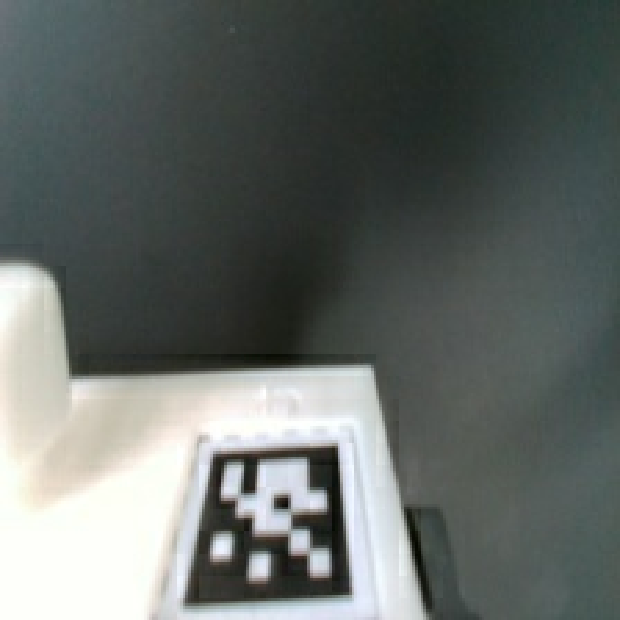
Q1. What's the camera's distance to the spot at x=383, y=59 in centimeters? Digits only.
A1. 10.4

Q2. Give me the range from the camera to the spot at x=588, y=278. Use centimeters. Digits only.
A2. 11.6

Q3. does the spot at x=137, y=228 sit further than 16 centimetres away from the lens
Return a boolean.
A3. False

Q4. Please tell me the depth of the spot at x=167, y=70 as seen from the camera. Use centimeters. Digits only.
A4. 10.2

Q5. what depth is the spot at x=480, y=549 at
Use centimeters. Digits only.
A5. 12.8

Q6. Looking at this photo, what's the depth of the spot at x=383, y=181 in centimeters? Digits only.
A6. 10.9

Q7. Any idea how far the spot at x=383, y=181 is from the spot at x=137, y=228 in centimeters? Digits only.
A7. 6.1

